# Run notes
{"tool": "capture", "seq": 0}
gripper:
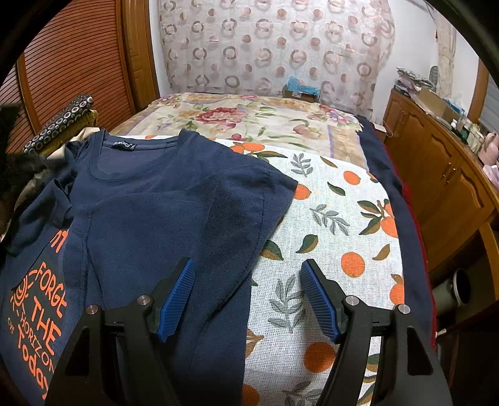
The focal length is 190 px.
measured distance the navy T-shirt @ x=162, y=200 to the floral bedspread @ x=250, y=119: 31.0 inches
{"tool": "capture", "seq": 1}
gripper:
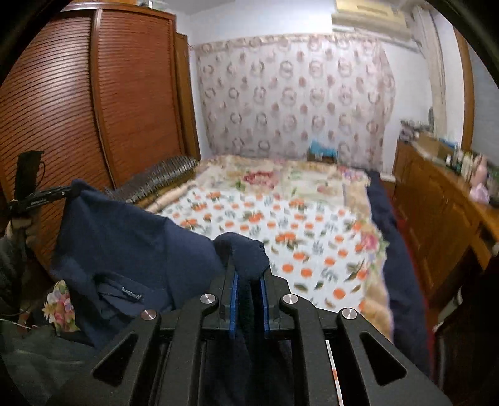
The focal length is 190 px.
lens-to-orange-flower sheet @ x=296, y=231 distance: 15.0 inches
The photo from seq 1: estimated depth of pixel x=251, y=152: 87.8 inches
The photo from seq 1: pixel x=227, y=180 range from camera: 47.3 inches
